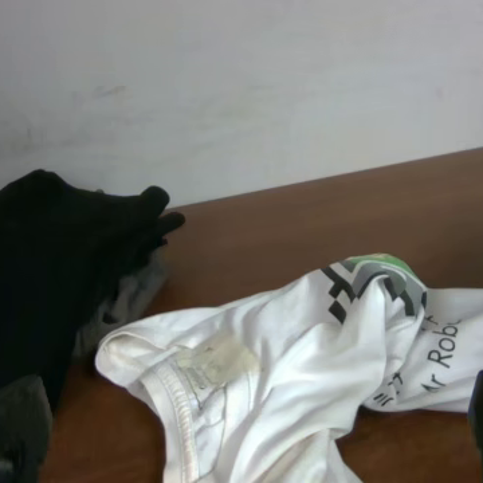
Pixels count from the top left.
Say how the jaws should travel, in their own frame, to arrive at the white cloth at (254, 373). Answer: left 0.5 centimetres; down 12.5 centimetres; forward 14.2 centimetres
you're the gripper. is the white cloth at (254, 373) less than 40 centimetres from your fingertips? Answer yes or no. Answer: yes
